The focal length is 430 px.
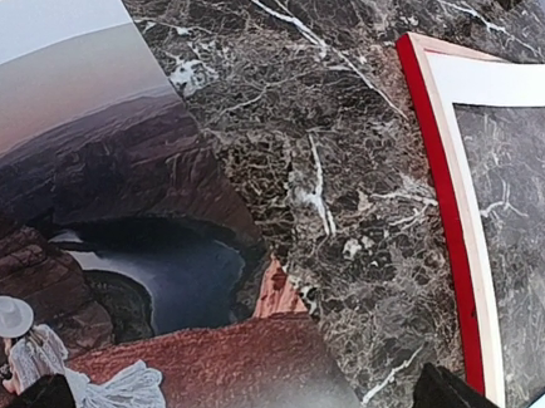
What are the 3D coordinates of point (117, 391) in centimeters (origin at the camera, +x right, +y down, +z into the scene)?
(-7.7, 9.7, 19.7)

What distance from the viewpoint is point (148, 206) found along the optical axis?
22.8 centimetres

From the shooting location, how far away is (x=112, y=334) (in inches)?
8.01

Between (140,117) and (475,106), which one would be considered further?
(475,106)

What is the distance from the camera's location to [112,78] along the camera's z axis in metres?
0.236

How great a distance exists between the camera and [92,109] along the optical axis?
22.5 cm

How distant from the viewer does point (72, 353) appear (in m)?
0.192

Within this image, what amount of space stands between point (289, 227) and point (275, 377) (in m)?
0.093

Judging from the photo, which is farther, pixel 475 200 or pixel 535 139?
pixel 535 139

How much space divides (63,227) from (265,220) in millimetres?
120

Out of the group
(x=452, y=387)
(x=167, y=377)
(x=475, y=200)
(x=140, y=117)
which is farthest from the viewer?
(x=475, y=200)

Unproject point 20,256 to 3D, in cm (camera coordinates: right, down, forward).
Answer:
(-12.6, 2.9, 19.0)

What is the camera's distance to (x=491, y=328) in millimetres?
343

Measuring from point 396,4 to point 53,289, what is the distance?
39.4 centimetres

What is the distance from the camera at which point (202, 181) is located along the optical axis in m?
0.245

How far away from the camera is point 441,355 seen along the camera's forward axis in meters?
0.310

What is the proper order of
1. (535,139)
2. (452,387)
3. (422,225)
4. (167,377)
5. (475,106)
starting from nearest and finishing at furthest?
(452,387)
(167,377)
(422,225)
(475,106)
(535,139)

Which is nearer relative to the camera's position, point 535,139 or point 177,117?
point 177,117

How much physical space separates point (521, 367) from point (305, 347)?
263 mm

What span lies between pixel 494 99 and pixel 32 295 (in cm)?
47.0

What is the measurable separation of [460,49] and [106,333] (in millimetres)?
402

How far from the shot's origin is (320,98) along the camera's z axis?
31.1 centimetres

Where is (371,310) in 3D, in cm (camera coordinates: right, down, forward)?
(6.8, 7.4, 28.8)
